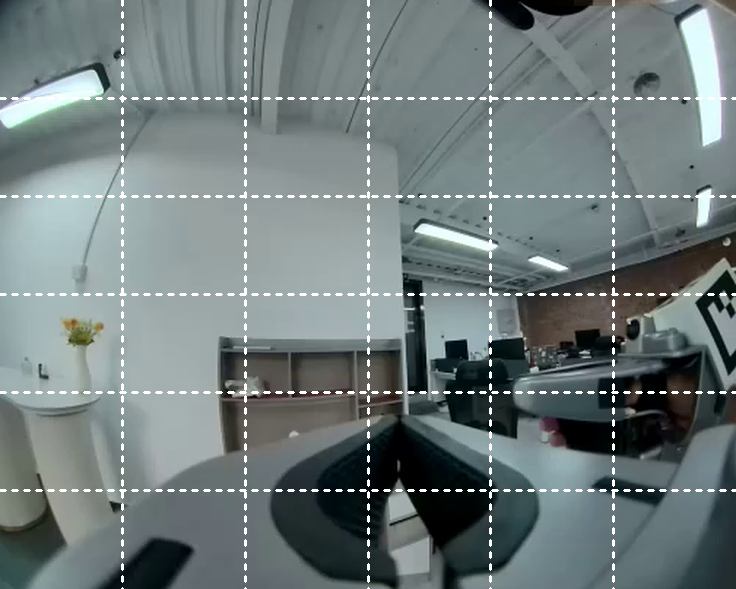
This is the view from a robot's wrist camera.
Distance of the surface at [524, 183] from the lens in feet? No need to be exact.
6 feet
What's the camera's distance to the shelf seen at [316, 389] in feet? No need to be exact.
4 feet
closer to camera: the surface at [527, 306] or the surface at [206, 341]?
the surface at [206, 341]
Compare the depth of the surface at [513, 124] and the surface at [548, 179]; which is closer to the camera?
the surface at [513, 124]
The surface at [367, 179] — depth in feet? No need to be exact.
5 feet
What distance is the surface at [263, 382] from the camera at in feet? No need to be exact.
3 feet
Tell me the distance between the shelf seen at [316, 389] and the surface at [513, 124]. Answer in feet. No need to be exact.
8 feet
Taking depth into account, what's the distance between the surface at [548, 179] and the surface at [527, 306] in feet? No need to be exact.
13 feet
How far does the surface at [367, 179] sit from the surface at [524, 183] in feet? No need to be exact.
6 feet
